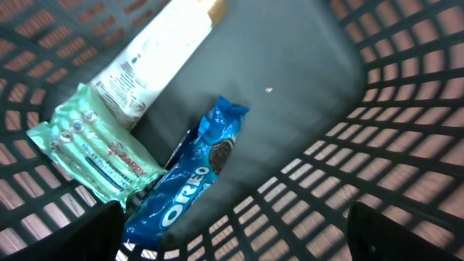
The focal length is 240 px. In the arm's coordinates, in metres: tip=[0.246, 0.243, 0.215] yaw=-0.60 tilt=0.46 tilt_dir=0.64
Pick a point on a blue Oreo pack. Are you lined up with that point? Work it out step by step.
Blue Oreo pack: pixel (191, 177)
Spot straight below the gripper: (207, 158)
Error right in the picture ≈ -0.018 m
Error up in the picture ≈ -0.022 m
Picture right, in the arm's axes = (cos(yaw), sin(yaw)) = (cos(-0.60), sin(-0.60)) = (0.825, -0.565)
Picture up, in the arm's axes = (-sin(yaw), cos(yaw)) = (0.565, 0.825)
Move = error right × picture right + error up × picture up = -0.018 × (0.825, -0.565) + (-0.022) × (0.565, 0.825) = (-0.027, -0.008) m
Target = tip + move = (0.246, 0.243) + (-0.027, -0.008) = (0.219, 0.235) m
Length of the move = √((-0.027)² + (-0.008)²) = 0.028 m
Lined up (within 0.02 m)? 0.028 ≥ 0.02, so no
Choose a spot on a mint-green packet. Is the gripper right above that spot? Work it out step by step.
Mint-green packet: pixel (83, 140)
Spot straight below the gripper: (207, 158)
Error right in the picture ≈ -0.124 m
Error up in the picture ≈ 0.020 m
Picture right, in the arm's axes = (cos(yaw), sin(yaw)) = (cos(-0.60), sin(-0.60)) = (0.825, -0.565)
Picture up, in the arm's axes = (-sin(yaw), cos(yaw)) = (0.565, 0.825)
Move = error right × picture right + error up × picture up = -0.124 × (0.825, -0.565) + 0.020 × (0.565, 0.825) = (-0.091, 0.087) m
Target = tip + move = (0.246, 0.243) + (-0.091, 0.087) = (0.155, 0.330) m
Length of the move = √((-0.091)² + 0.087²) = 0.126 m
Lined up (within 0.02 m)? 0.126 ≥ 0.02, so no
